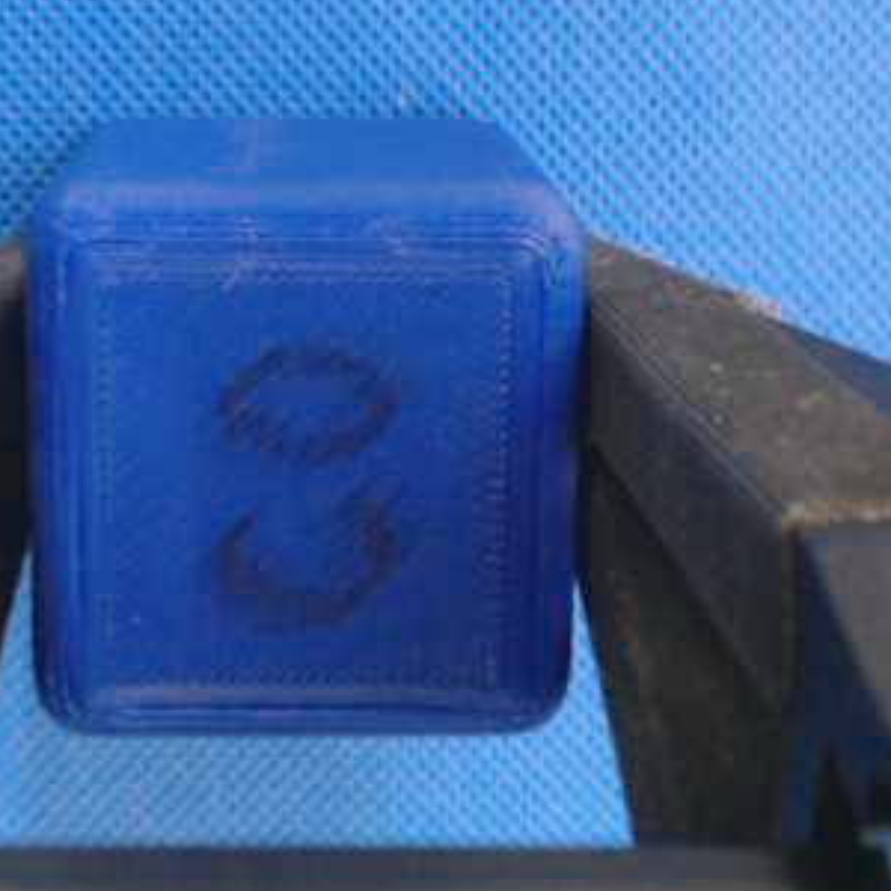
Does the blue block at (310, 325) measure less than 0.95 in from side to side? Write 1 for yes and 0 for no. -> 0
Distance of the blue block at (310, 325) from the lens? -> About 133 mm
